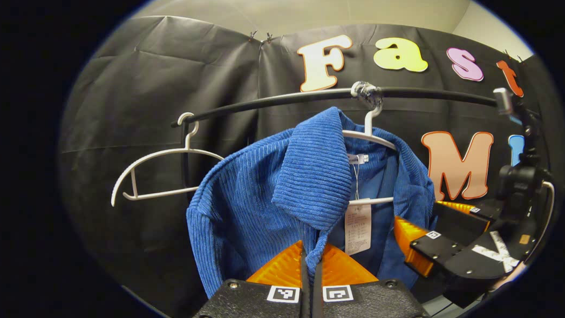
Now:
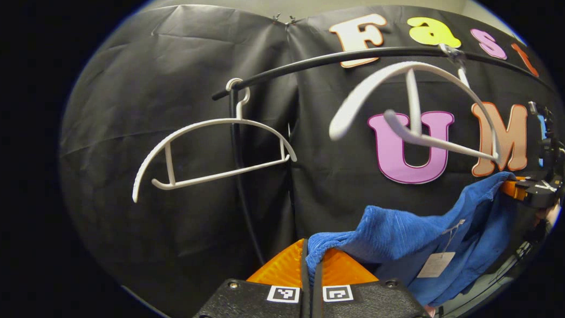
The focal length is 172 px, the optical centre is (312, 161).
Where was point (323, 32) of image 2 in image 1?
[291, 53]
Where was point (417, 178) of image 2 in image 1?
hidden
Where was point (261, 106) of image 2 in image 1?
[222, 126]
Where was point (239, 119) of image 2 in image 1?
[187, 149]
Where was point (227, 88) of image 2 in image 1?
[178, 122]
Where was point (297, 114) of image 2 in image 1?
[254, 135]
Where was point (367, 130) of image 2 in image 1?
hidden
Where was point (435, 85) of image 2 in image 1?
[387, 111]
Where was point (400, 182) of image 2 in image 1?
hidden
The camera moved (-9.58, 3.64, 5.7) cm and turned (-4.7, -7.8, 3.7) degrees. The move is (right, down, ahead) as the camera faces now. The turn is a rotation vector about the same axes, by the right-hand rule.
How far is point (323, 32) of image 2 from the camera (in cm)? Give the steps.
Match in image 1: (291, 53)
Lens distortion: too large to triangulate
Depth by eye ≈ 56.6 cm
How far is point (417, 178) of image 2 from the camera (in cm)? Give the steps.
Match in image 1: hidden, so can't triangulate
Depth by eye ≈ 48.8 cm
